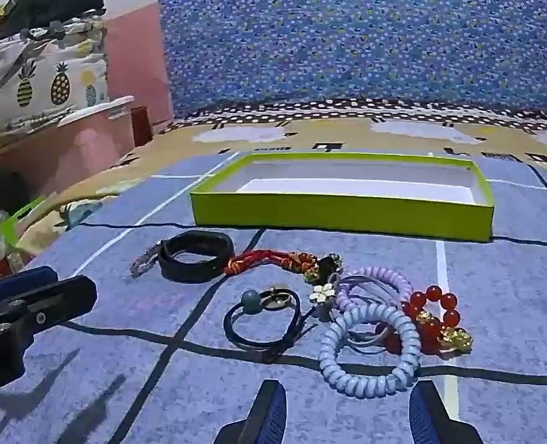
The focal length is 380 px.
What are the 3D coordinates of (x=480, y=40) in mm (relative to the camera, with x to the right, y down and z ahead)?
(778, -787, 1271)

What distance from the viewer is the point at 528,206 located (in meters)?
0.347

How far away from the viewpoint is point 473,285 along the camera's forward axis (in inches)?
9.18

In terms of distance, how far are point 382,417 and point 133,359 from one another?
144 millimetres

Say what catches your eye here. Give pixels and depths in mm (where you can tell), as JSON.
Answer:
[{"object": "light-blue coil tie", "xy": [370, 353]}, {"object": "empty lime-green box", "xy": [342, 217], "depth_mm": 322}, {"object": "black band", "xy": [197, 256]}, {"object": "red cord charm", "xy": [278, 258]}, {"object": "red bead bracelet", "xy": [434, 315]}, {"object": "blue ball", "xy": [251, 299], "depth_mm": 239}]

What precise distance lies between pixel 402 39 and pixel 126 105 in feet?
3.523

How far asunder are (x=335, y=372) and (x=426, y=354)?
2.01 inches

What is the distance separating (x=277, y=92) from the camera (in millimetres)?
1578

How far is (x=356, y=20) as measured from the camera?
4.514ft

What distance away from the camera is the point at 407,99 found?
1461mm

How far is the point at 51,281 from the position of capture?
19.7 centimetres

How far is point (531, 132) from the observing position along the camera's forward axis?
1.094 metres

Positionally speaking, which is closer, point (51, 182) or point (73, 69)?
point (73, 69)

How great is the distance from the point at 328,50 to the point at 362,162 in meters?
1.198

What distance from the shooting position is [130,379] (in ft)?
0.628

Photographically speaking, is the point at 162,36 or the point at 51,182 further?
the point at 162,36

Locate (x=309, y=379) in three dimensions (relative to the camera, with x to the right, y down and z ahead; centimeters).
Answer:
(1.7, 7.8, 17.8)

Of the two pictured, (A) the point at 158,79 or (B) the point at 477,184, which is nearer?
(B) the point at 477,184
